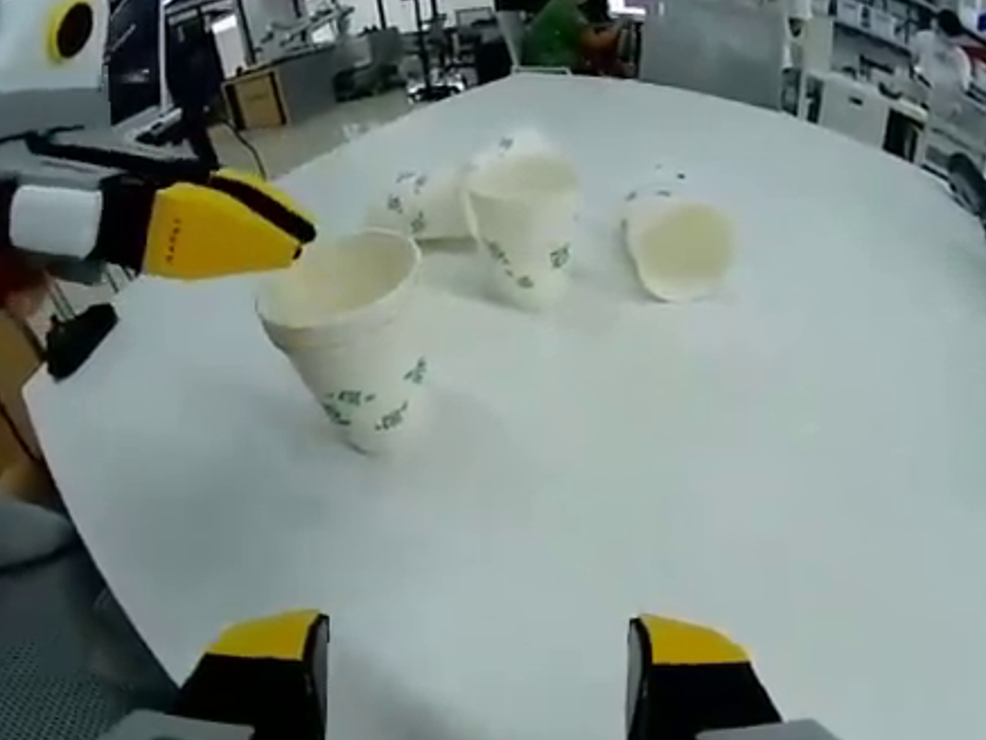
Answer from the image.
So how far away from us is the white paper cup at <353, 359> in this picture, in centimeters? -> 19.0 cm.
How long is the white paper cup at <353, 359> in actual size, in centimeters? -> 9.8 cm.
